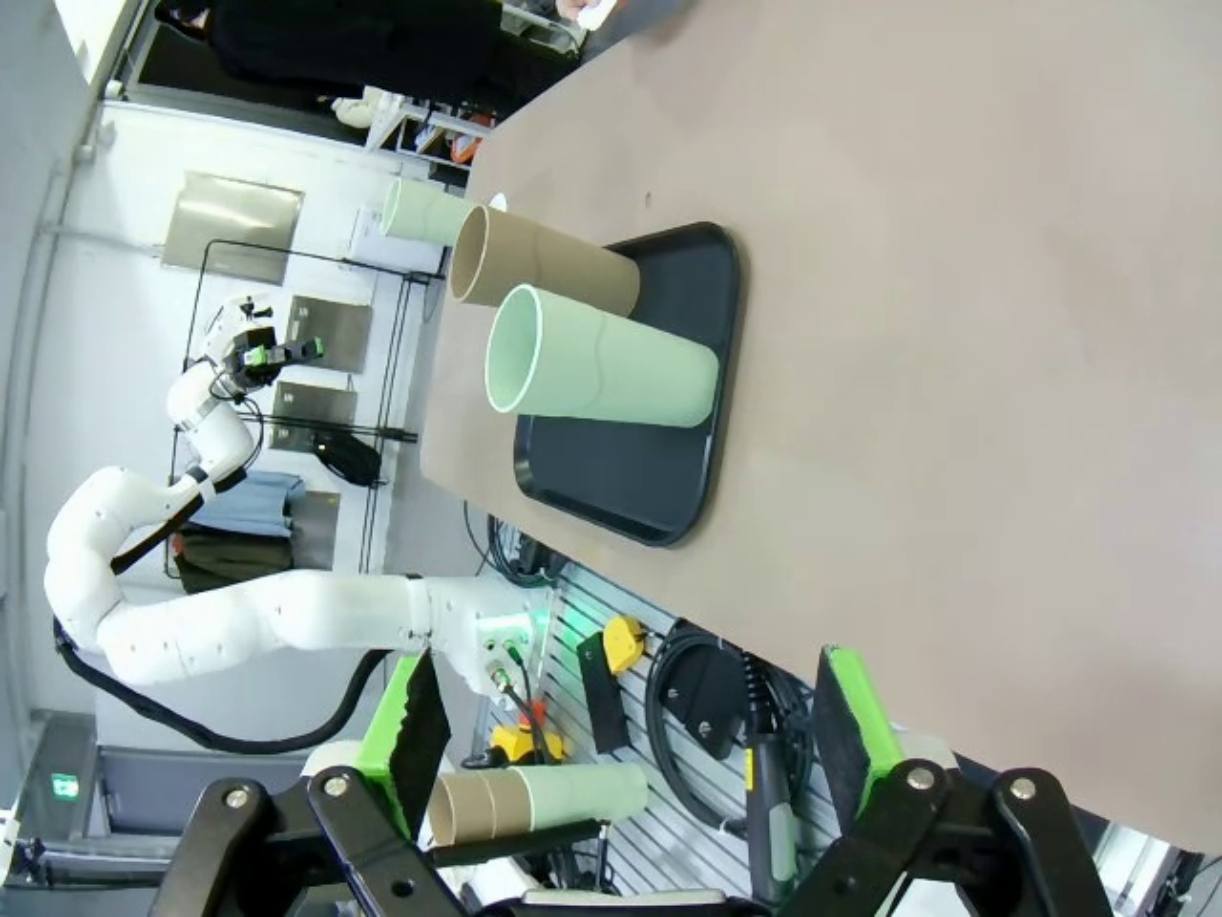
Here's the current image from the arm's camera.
- Is the mint cup near <566, 358> thinner than 1 inch across?
- no
- where is the tan cup near <503, 249> relative to the mint cup near <566, 358> in camera left/right, up/down, forward/back terms? Give it in inches.
- 2.4 inches to the left, 4.2 inches up and 4.0 inches forward
- vertically in the picture, does the tray near <634, 478> go down or up to reach the tan cup near <503, 249>?
- up
